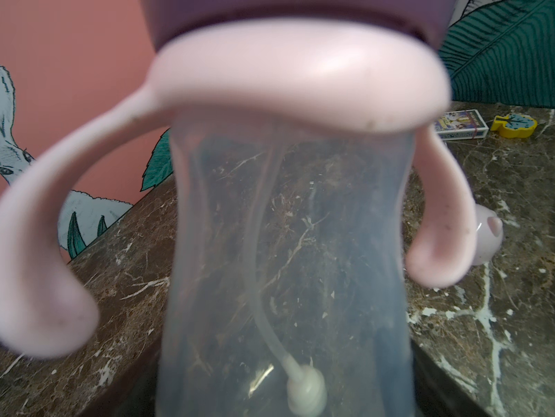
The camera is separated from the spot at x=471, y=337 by 0.245 meters.
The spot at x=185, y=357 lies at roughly 0.058 meters from the camera.
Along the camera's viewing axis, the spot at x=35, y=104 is 0.378 meters out.
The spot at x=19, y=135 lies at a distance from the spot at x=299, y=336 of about 0.536 meters.
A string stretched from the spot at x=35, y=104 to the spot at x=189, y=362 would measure 0.531 meters.
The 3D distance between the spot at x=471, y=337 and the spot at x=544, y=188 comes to 0.245 meters.
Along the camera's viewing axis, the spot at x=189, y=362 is 0.057 meters out.
